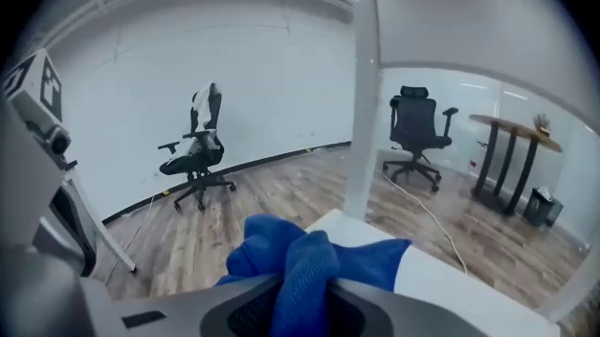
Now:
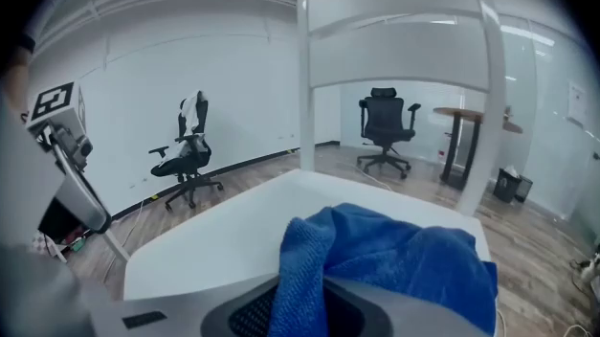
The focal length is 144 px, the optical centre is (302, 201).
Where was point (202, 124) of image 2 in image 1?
[215, 119]
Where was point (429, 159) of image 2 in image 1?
[458, 169]
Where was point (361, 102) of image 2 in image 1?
[392, 101]
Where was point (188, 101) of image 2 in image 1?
[200, 95]
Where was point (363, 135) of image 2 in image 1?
[392, 138]
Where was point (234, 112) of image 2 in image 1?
[251, 107]
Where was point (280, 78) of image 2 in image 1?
[301, 71]
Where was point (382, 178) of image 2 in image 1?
[410, 189]
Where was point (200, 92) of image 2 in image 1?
[213, 84]
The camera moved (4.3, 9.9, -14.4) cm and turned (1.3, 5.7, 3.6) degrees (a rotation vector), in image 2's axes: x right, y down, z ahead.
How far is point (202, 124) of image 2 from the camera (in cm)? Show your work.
In image 1: (215, 119)
Lens distortion: too large to triangulate
Depth ≈ 123.5 cm
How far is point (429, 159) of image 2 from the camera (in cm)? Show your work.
In image 1: (458, 169)
Lens distortion: too large to triangulate
Depth ≈ 179.3 cm
